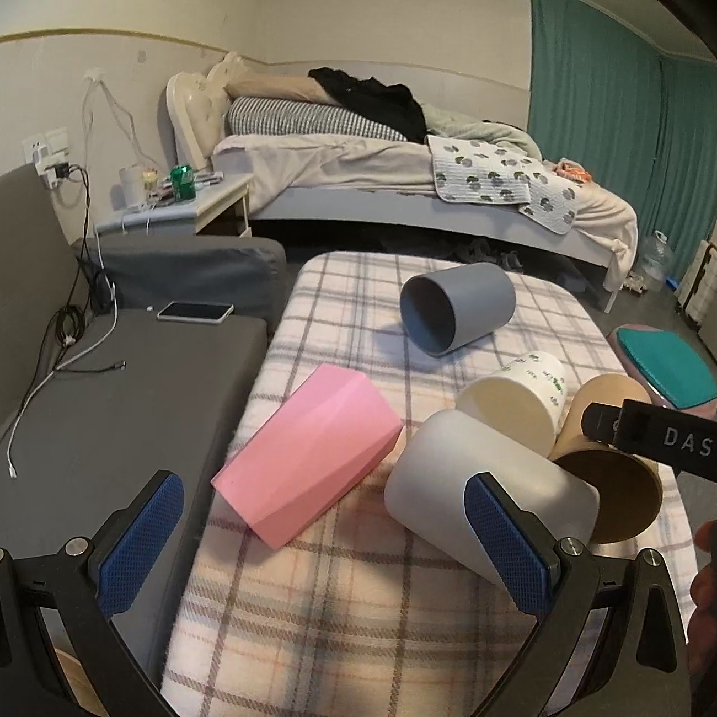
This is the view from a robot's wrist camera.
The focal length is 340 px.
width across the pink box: 5.5cm.
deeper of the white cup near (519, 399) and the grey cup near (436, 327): The grey cup.
